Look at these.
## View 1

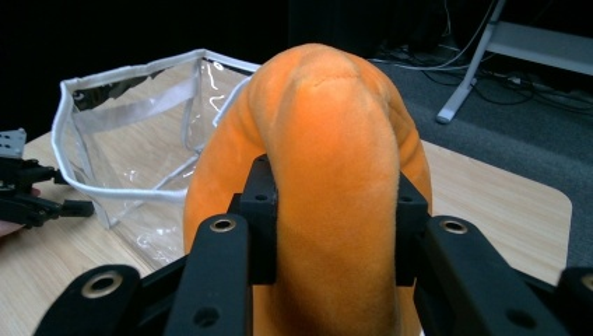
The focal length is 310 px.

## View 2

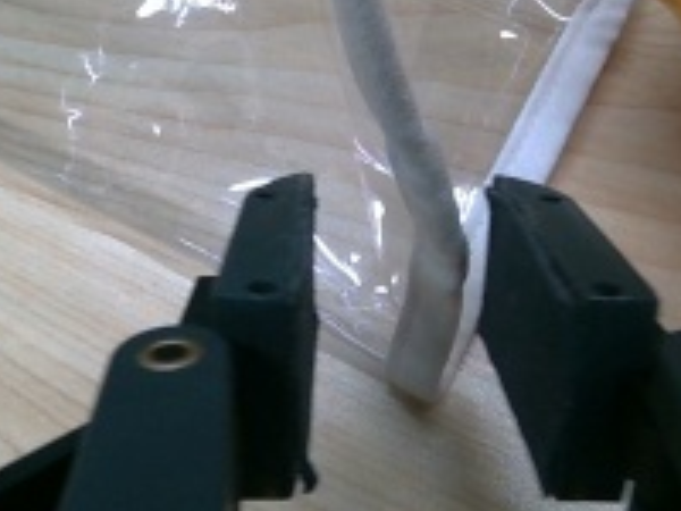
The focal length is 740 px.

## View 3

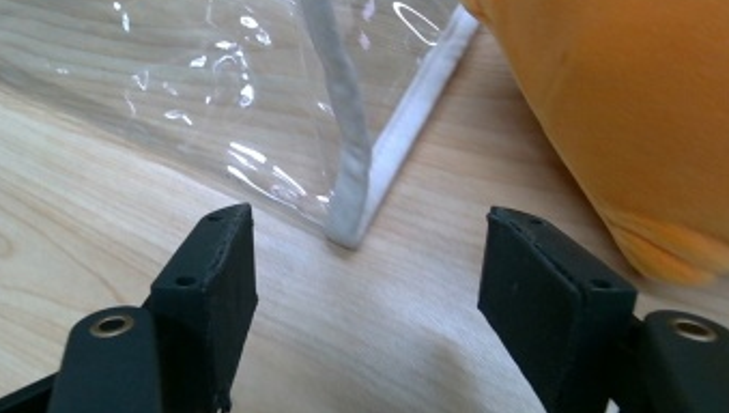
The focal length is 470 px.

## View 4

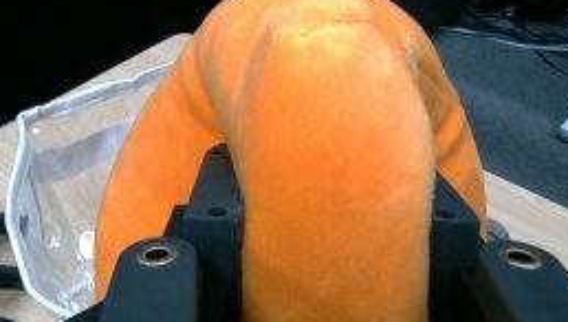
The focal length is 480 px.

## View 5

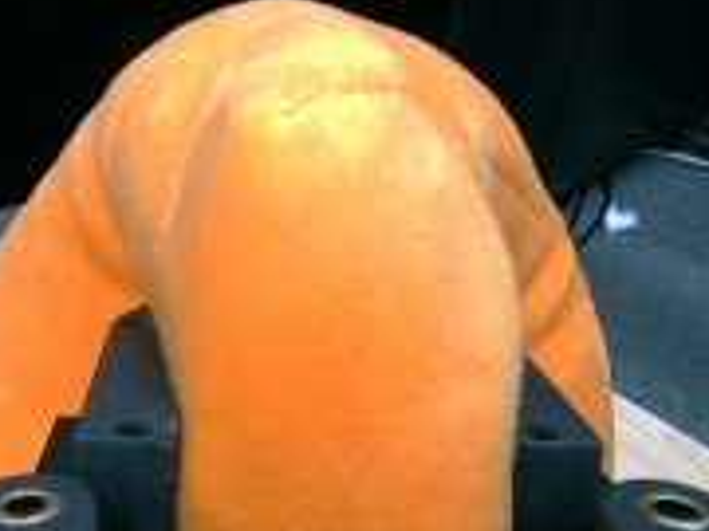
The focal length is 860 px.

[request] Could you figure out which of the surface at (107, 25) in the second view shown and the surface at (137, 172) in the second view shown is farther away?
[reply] The surface at (107, 25) in the second view shown
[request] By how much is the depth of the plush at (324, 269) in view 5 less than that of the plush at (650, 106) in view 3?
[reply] 28 mm
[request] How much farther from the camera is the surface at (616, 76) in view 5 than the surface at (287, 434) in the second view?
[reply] 1528 mm
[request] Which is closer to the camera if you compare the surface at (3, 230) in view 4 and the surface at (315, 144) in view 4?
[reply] The surface at (315, 144) in view 4
